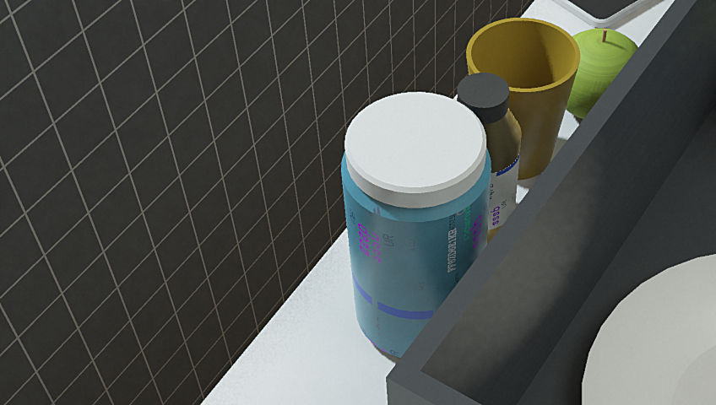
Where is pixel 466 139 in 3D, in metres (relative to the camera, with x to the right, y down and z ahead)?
(0.054, -0.032, 0.519)

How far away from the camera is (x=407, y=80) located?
1.47 meters

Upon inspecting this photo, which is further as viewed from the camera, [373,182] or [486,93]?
[486,93]

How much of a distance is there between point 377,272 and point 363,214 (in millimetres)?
43

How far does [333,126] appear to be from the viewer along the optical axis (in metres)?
1.32

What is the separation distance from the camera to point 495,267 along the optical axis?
0.44 m

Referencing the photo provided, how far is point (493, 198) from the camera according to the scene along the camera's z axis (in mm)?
634

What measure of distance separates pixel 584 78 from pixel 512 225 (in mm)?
269

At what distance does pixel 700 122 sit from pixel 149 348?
0.67m

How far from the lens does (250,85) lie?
1.12 meters

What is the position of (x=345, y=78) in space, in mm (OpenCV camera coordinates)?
(-15, -156, 1303)

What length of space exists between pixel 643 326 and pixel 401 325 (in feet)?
0.47

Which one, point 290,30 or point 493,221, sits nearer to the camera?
point 493,221

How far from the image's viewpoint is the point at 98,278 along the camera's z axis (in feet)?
3.33

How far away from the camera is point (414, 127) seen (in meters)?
0.53

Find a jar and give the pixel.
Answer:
(412, 210)

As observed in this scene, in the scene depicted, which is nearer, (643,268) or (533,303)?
(533,303)

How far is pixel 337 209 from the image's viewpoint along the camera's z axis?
1.43 metres
